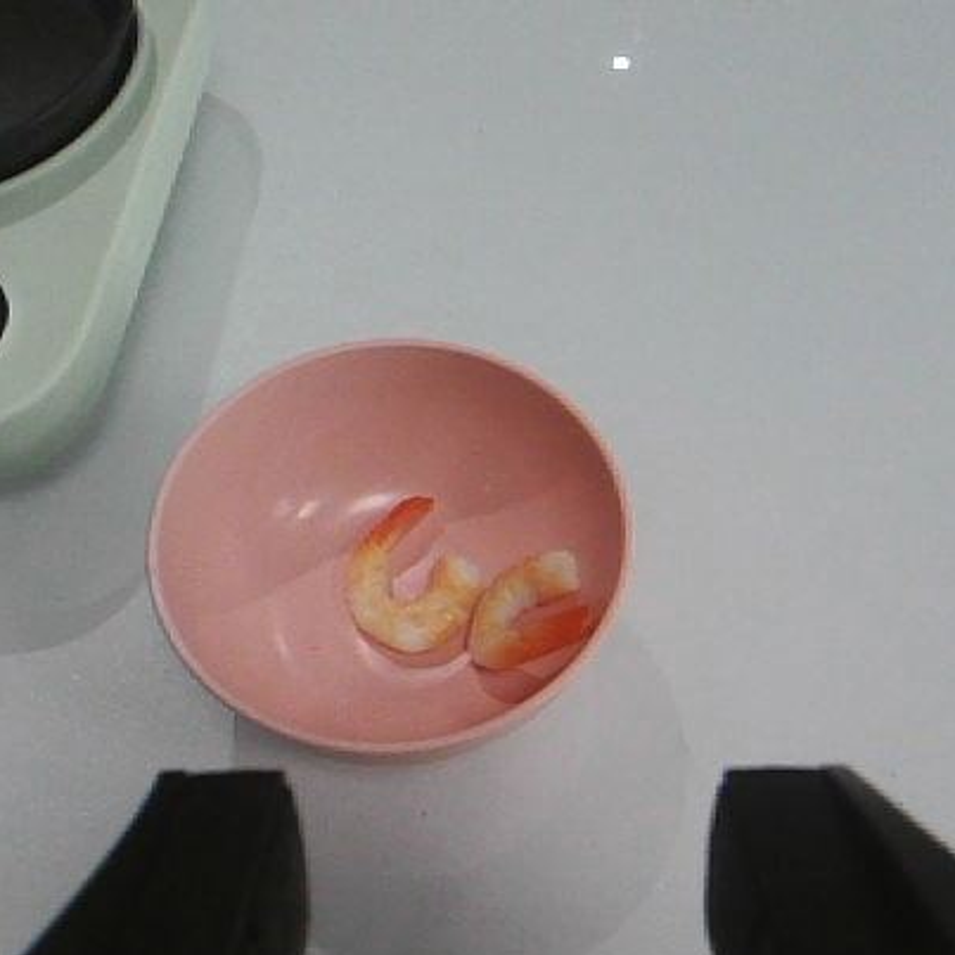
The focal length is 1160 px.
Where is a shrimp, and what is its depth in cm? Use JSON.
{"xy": [503, 641], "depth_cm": 35.6}
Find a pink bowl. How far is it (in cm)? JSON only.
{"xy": [356, 427], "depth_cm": 37.3}
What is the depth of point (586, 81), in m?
0.52
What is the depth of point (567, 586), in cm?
35.1
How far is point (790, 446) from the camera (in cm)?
41.7
